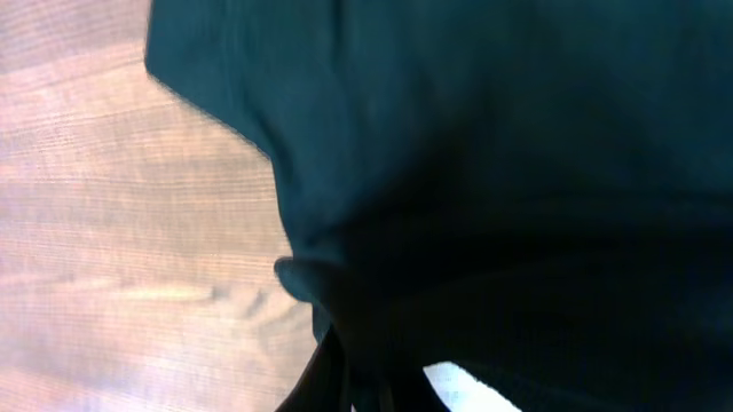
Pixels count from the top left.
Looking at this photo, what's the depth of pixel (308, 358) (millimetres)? 248
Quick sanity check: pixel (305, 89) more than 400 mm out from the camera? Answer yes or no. no
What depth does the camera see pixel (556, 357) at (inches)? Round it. 6
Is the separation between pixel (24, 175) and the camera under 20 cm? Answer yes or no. no
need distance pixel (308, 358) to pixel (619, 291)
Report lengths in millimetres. 185
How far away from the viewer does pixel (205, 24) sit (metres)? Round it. 0.19
